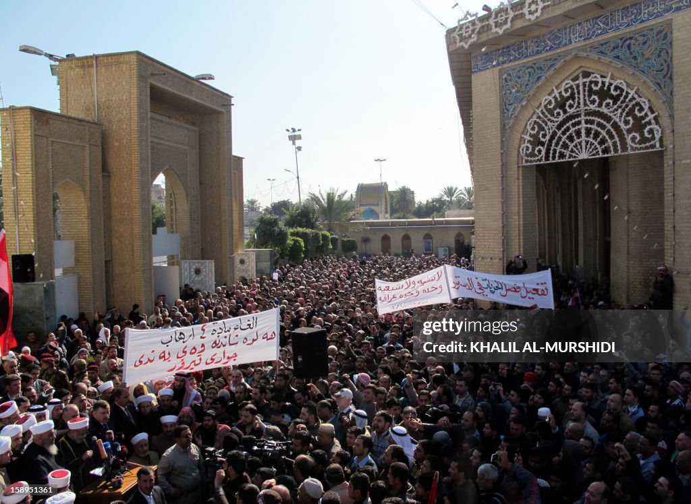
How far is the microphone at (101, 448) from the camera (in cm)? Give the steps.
Opposite edges: (95, 437), (103, 459)
True size across the line of sight ≈ 19.6 cm
Apparent size = √((103 - 95)² + (459 - 437)²) = 23 px
Focal length ≈ 640 px
Depth = focal length × true size / apparent size = 640 × 19.6 / 23 = 545.4 cm
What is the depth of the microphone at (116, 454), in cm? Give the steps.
Opposite edges: (115, 441), (116, 471)
True size across the line of sight ≈ 24.7 cm
Apparent size = √((116 - 115)² + (471 - 441)²) = 30 px
Depth = focal length × true size / apparent size = 640 × 24.7 / 30 = 526.9 cm
